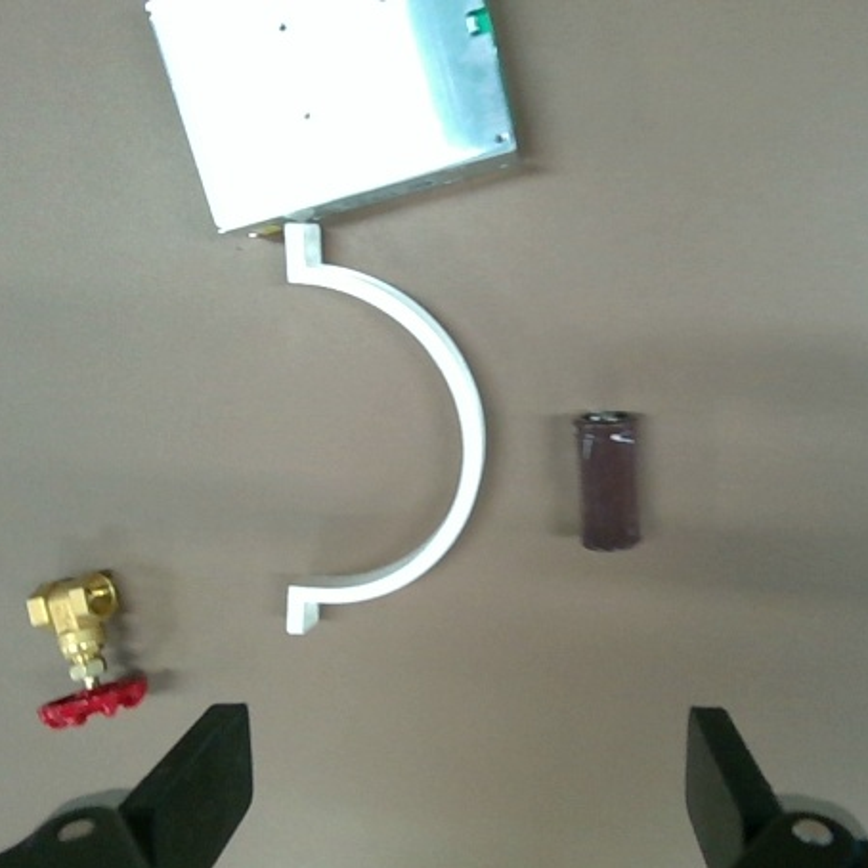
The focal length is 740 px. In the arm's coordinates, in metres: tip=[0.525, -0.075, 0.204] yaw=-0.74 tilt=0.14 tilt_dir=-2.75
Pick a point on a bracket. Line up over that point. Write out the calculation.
Bracket: pixel (473, 440)
Where the gripper would land: (520, 498)
Error right in the picture ≈ -0.020 m
Error up in the picture ≈ 0.035 m
Picture right, in the arm's axes = (cos(yaw), sin(yaw)) = (cos(-0.74), sin(-0.74)) = (0.738, -0.674)
Picture up, in the arm's axes = (-sin(yaw), cos(yaw)) = (0.674, 0.738)
Move = error right × picture right + error up × picture up = -0.020 × (0.738, -0.674) + 0.035 × (0.674, 0.738) = (0.009, 0.039) m
Target = tip + move = (0.525, -0.075) + (0.009, 0.039) = (0.534, -0.036) m
Length of the move = √(0.009² + 0.039²) = 0.040 m
Already lined up (within 0.02 m)? 0.040 ≥ 0.02, so no
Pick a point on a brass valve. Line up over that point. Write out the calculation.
Brass valve: pixel (79, 633)
Where the gripper would land: (520, 498)
Error right in the picture ≈ -0.230 m
Error up in the picture ≈ -0.067 m
Picture right, in the arm's axes = (cos(yaw), sin(yaw)) = (cos(-0.74), sin(-0.74)) = (0.738, -0.674)
Picture up, in the arm's axes = (-sin(yaw), cos(yaw)) = (0.674, 0.738)
Move = error right × picture right + error up × picture up = -0.230 × (0.738, -0.674) + (-0.067) × (0.674, 0.738) = (-0.215, 0.106) m
Target = tip + move = (0.525, -0.075) + (-0.215, 0.106) = (0.310, 0.031) m
Length of the move = √((-0.215)² + 0.106²) = 0.240 m
Already lined up (within 0.02 m)? 0.240 ≥ 0.02, so no
